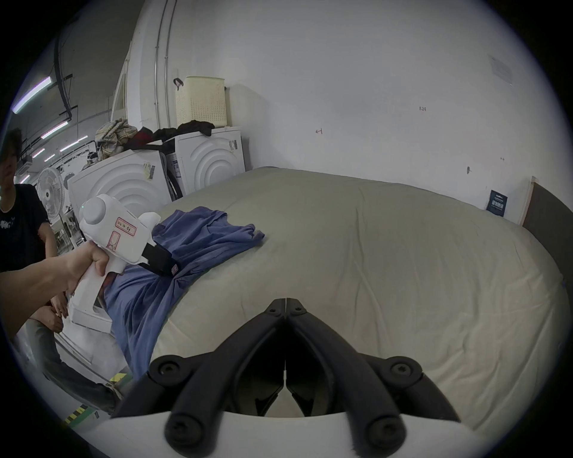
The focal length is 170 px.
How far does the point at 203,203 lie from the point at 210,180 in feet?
1.536

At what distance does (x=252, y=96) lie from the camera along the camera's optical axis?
1063 millimetres

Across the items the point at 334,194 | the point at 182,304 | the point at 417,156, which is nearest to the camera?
the point at 182,304

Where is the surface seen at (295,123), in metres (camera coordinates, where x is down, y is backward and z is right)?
(-0.733, -1.024, 0.059)

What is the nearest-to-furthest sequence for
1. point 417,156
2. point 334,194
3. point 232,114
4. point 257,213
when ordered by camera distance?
point 257,213 → point 334,194 → point 417,156 → point 232,114

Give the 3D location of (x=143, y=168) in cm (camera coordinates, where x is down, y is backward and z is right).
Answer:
(-31.3, -63.2, -73.9)

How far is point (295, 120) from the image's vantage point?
1.013 metres

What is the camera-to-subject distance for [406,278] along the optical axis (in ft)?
0.856

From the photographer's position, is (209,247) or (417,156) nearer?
(209,247)

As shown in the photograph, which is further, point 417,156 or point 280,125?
point 280,125

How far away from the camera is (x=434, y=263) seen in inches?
10.89

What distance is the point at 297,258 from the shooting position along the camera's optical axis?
13.38 inches

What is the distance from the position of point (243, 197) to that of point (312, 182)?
1.117 ft

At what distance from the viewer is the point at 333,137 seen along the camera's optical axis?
94.4cm

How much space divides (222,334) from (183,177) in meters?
0.955

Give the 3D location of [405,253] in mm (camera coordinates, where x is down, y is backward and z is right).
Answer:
(55, -317, 266)

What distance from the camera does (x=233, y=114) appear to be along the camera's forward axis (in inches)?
48.50

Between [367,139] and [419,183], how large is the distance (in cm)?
40.5

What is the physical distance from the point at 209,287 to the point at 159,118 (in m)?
1.886

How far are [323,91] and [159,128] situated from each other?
1570 millimetres

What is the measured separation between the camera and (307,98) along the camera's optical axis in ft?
2.915

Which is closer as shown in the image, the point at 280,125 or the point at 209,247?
the point at 209,247

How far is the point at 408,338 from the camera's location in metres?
0.167
